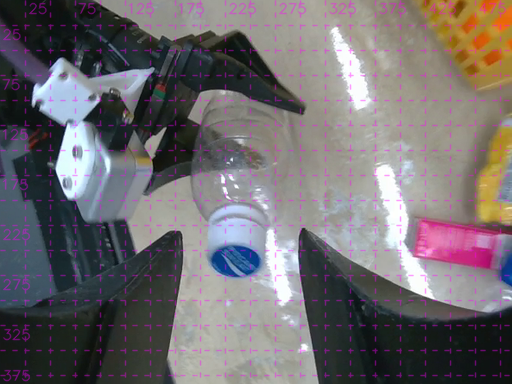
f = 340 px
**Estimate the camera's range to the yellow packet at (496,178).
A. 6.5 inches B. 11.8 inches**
B

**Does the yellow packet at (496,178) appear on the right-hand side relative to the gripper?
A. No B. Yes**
B

